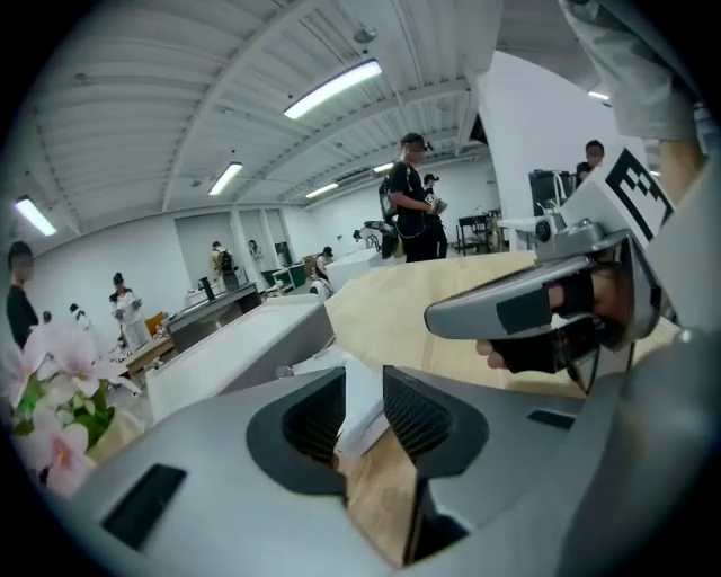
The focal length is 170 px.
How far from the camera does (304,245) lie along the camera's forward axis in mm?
5301

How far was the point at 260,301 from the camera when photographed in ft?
4.512

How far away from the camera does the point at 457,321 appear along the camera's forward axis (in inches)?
3.90

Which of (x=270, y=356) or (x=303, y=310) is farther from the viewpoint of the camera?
(x=303, y=310)

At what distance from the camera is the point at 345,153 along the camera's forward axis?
337.9 centimetres

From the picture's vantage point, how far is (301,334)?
203mm

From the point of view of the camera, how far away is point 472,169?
3856mm

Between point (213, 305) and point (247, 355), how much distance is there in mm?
1284

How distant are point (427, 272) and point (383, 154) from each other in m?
4.316

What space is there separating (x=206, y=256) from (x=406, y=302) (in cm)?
482.1

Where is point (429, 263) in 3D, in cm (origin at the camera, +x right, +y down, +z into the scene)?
(24.5, -8.1, 61.5)

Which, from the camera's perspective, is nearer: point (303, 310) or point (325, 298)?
point (303, 310)

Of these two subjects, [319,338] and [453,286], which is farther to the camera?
[453,286]

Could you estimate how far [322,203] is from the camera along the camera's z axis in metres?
4.925

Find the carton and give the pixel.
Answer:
[363, 415]

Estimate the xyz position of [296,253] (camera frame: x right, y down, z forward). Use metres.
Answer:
(-2.235, -1.048, 5.360)

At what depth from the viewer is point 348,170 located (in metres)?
3.951

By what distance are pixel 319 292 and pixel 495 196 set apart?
5.431 m
